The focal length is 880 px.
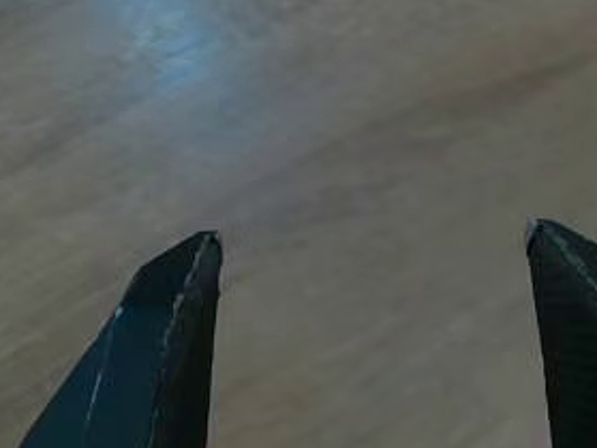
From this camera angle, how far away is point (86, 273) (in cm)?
24.3

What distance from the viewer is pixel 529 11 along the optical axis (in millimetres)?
276

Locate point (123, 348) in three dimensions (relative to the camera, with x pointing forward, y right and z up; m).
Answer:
(0.082, -0.016, -0.011)

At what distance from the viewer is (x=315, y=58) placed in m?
0.284

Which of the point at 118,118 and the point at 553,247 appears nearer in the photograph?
the point at 553,247

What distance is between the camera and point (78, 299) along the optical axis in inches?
9.35

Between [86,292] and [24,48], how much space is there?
0.443 ft

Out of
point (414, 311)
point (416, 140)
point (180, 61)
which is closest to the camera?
point (414, 311)

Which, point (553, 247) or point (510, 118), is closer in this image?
point (553, 247)

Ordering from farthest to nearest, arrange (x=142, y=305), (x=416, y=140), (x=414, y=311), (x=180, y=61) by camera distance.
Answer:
(x=180, y=61) → (x=416, y=140) → (x=414, y=311) → (x=142, y=305)

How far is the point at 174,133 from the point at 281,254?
0.066m

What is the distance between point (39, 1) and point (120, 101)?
3.59 inches

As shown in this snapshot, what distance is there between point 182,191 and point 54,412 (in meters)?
0.181

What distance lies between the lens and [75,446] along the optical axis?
73 mm

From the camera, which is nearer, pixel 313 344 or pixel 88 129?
pixel 313 344

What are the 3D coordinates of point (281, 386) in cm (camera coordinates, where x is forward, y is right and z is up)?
(20.5, -0.4, -3.7)

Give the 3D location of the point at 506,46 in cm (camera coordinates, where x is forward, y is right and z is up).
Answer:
(26.8, 6.5, 5.5)

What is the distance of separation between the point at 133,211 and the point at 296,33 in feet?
0.289

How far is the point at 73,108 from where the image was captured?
0.296m

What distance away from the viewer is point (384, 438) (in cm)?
19.0

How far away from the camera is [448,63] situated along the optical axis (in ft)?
0.881

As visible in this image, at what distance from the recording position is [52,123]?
293mm

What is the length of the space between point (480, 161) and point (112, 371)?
175 mm
